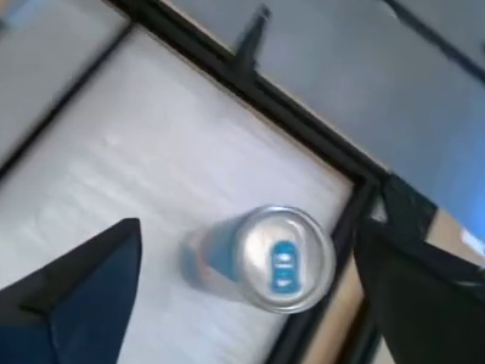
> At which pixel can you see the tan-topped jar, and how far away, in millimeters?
tan-topped jar not visible
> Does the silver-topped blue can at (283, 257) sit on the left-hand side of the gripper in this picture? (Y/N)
N
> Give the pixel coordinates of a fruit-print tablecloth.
not visible
